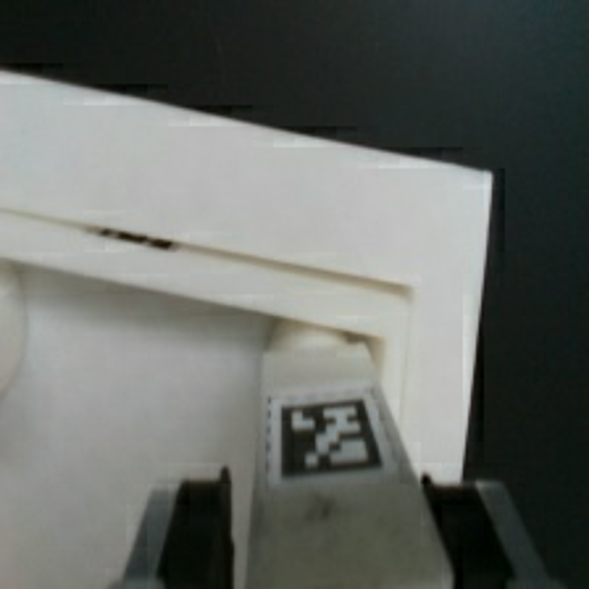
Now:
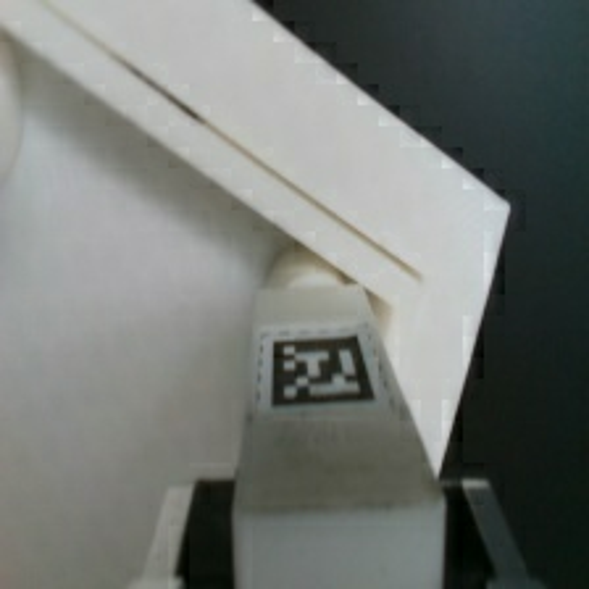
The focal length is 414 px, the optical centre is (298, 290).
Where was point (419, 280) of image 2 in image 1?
[409, 294]
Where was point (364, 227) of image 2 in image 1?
[345, 270]
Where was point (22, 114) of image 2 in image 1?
[27, 312]
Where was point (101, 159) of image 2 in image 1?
[100, 318]
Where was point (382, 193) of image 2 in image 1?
[357, 228]
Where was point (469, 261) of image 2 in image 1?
[457, 251]
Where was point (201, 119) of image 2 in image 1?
[174, 247]
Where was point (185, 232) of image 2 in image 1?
[186, 347]
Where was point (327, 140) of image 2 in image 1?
[295, 206]
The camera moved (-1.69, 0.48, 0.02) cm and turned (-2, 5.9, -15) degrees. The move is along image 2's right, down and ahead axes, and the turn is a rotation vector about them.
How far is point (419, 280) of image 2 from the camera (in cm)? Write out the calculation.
In image 1: (409, 294)
Lens distortion: small
Corrected for the turn = (409, 294) rotated by (2, -5.9, 15) degrees = (362, 302)
Shift in x = 362 − 419 = -57 px
Pixels from centre = 362 − 298 = 64 px
Depth = (focal length × move right − pixels from centre × move ahead) ÷ shift = (414 × (-1.69) − 64 × 0.02) ÷ (-57) = (-699.66 − 1.28) ÷ (-57) = -700.94 ÷ (-57) = 12.3 cm
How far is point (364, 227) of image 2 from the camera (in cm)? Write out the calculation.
In image 1: (345, 270)
Lens distortion: small, but non-square pixels can throw off triangulation
Depth by eye ≈ 12.1 cm
